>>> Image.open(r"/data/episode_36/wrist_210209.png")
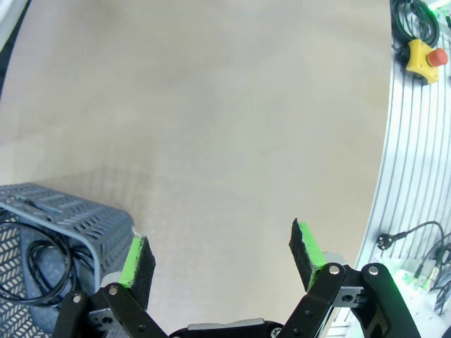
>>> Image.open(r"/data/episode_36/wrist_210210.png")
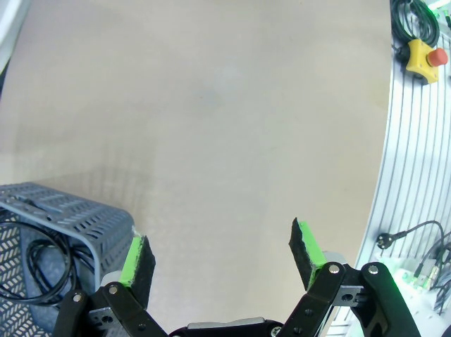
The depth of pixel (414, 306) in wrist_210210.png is 356 mm.
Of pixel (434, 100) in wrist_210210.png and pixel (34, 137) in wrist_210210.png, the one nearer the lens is pixel (34, 137) in wrist_210210.png.
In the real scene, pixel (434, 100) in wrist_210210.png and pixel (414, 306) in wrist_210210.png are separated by 464 mm, point to point.
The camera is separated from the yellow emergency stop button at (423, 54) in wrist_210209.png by 379 mm.
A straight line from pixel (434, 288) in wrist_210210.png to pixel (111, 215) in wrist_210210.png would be 663 mm long.
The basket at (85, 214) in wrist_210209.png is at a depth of 246 mm.
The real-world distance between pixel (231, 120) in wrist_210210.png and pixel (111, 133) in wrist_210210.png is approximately 153 mm.
